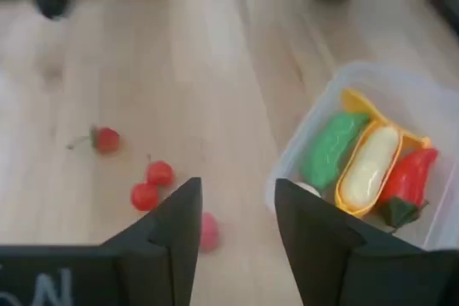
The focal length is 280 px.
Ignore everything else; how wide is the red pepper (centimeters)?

2.9 cm

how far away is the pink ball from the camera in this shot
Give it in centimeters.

22.7 cm

